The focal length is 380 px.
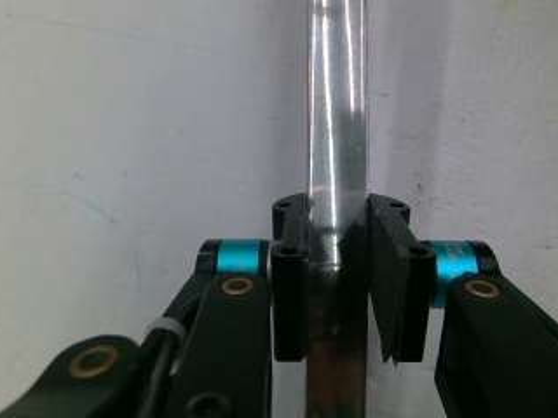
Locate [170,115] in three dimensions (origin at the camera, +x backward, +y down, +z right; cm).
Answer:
(-14.7, -3.6, -4.1)

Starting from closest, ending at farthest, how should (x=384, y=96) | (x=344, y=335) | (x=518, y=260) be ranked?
(x=344, y=335), (x=518, y=260), (x=384, y=96)

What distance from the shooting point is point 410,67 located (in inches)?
5.76

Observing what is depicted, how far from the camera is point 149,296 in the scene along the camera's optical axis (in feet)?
0.421

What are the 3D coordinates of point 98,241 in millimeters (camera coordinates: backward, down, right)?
(-135, 11, -62)

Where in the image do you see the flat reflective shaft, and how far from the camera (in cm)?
(333,131), 9.5 cm

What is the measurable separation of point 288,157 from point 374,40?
0.202 feet

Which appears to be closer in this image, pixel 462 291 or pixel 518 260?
pixel 462 291

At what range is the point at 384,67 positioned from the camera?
0.482ft

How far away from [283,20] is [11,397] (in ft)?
0.543

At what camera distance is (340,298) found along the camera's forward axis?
0.085m

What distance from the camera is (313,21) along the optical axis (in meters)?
0.098

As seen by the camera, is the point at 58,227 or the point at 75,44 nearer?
the point at 58,227

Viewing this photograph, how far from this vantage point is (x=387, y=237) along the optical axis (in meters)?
0.074

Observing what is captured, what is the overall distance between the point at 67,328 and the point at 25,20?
0.130 metres

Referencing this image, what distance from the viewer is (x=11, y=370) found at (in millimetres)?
125

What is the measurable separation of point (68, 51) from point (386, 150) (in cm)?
13.4

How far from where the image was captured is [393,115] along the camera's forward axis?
0.141 m
